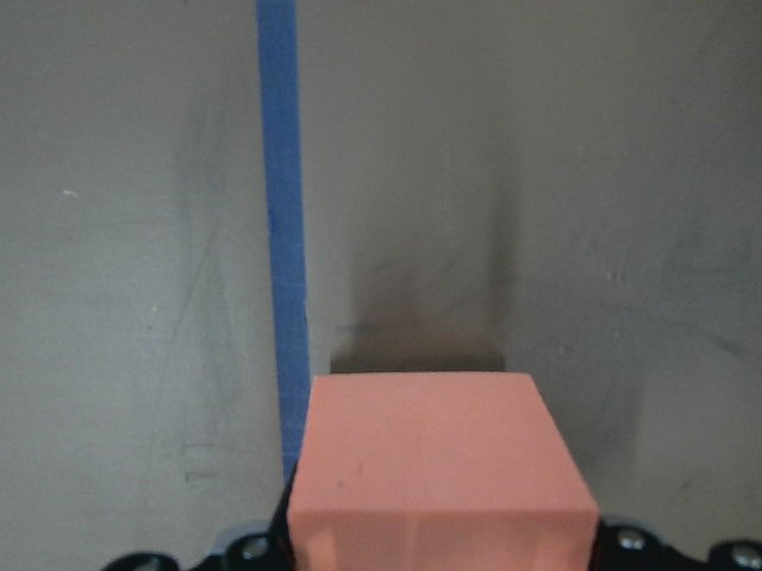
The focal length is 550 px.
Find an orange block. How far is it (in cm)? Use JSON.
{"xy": [430, 470], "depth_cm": 12.3}
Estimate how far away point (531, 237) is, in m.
0.157
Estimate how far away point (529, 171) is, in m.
0.152
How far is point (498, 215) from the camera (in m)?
0.155
